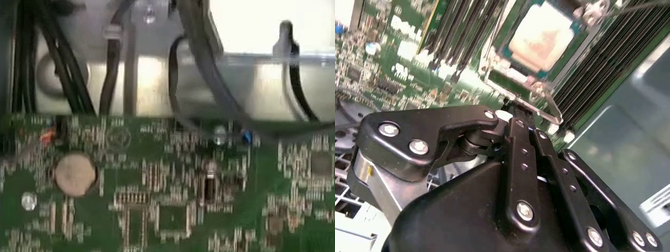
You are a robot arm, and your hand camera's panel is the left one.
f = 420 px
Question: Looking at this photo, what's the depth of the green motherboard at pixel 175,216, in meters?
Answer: 0.211

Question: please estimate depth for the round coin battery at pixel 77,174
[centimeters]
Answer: 20.5

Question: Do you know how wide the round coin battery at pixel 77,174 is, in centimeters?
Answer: 2.1

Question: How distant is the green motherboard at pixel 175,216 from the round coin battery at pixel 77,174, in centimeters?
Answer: 5.3

